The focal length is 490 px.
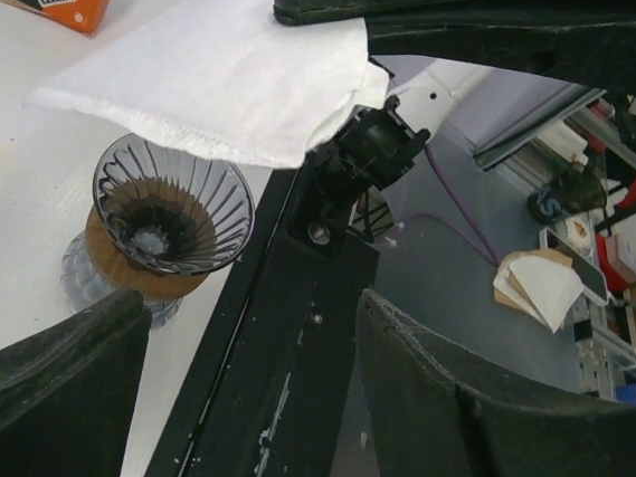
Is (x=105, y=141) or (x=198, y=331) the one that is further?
(x=105, y=141)

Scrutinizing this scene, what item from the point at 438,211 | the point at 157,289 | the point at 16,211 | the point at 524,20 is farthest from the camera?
the point at 438,211

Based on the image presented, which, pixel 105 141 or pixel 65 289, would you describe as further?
pixel 105 141

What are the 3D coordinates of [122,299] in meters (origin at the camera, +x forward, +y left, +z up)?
(0.123, 0.052, -0.016)

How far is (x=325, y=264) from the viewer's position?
57.3 centimetres

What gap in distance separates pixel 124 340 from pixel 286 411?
0.372 meters

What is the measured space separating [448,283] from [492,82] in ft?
1.122

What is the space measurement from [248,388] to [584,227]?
702 mm

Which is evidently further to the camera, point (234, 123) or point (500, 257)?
point (500, 257)

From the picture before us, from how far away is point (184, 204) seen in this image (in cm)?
36.7

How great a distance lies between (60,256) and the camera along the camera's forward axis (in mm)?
408

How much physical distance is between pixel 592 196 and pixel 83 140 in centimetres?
78.8

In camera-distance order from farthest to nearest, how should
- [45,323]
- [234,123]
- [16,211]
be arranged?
[16,211]
[45,323]
[234,123]

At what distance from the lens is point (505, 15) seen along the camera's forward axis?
0.150 metres

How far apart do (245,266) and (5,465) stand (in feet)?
1.472

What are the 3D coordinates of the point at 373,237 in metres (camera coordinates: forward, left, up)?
(0.634, -0.069, 0.001)

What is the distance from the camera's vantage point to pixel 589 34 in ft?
0.489

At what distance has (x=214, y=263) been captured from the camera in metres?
0.315

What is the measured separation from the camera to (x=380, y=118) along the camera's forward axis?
1.668ft

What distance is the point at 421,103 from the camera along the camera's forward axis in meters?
0.509

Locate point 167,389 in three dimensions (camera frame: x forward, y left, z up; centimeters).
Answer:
(41.1, 13.2, -13.2)

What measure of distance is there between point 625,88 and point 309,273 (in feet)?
1.365

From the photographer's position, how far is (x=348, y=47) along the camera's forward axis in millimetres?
137
